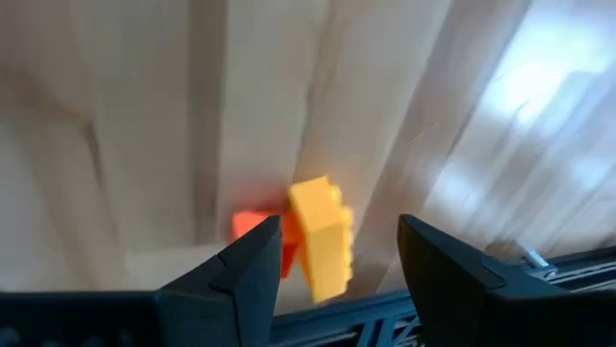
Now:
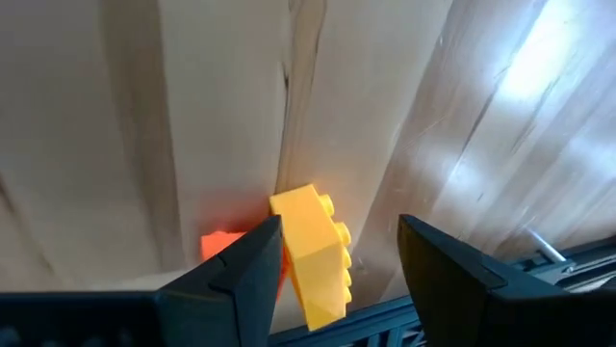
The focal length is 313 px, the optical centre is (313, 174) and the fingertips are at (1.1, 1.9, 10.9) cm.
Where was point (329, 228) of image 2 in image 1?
[336, 211]
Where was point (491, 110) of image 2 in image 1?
[474, 120]
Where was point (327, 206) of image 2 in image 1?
[336, 195]
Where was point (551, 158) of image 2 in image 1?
[529, 170]
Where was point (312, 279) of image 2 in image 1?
[321, 251]
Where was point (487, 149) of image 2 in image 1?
[470, 158]
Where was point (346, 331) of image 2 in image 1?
[342, 317]
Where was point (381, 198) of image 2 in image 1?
[377, 197]
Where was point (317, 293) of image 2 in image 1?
[324, 264]
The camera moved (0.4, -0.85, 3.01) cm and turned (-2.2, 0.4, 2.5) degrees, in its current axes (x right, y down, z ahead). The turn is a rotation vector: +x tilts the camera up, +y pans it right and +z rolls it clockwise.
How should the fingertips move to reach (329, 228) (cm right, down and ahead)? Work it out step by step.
Match in image 1: (336, 211)
Lens distortion: small
With the camera's turn undone = (336, 211) rotated by (2.2, -0.4, -2.5) degrees = (335, 198)
Parallax in y = 198 - 228 = -30 px
Pixels from centre = 198 - 174 = 24 px
Depth = (focal length × move down - pixels from centre × move ahead) / parallax = (313 × (-0.85) - 24 × 3.01) / (-30) = (-266.05 - 72.24) / (-30) = -338.29 / (-30) = 11.3 cm
Right of the camera = (x - centre x) × depth / focal length = (329 - 313) × 11.3 / 313 = 0.6 cm
Down from the camera = (y - centre y) × depth / focal length = (228 - 174) × 11.3 / 313 = 1.9 cm
From the fingertips = (right, down, depth) - fingertips = (0.6, 1.9, 11.3) - (1.1, 1.9, 10.9) = (-0.5, 0.0, 0.4) cm
Is that point where the fingertips would close? yes
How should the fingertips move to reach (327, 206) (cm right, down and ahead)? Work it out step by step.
Match in image 1: (336, 195)
Lens distortion: small
With the camera's turn undone = (336, 195) rotated by (2.2, -0.4, -2.5) degrees = (334, 182)
Parallax in y = 182 - 206 = -24 px
Pixels from centre = 182 - 174 = 8 px
Depth = (focal length × move down - pixels from centre × move ahead) / parallax = (313 × (-0.85) - 8 × 3.01) / (-24) = (-266.05 - 24.08) / (-24) = -290.13 / (-24) = 12.1 cm
Right of the camera = (x - centre x) × depth / focal length = (327 - 313) × 12.1 / 313 = 0.5 cm
Down from the camera = (y - centre y) × depth / focal length = (206 - 174) × 12.1 / 313 = 1.2 cm
From the fingertips = (right, down, depth) - fingertips = (0.5, 1.2, 12.1) - (1.1, 1.9, 10.9) = (-0.6, -0.7, 1.2) cm
Is that point where the fingertips would close? maybe
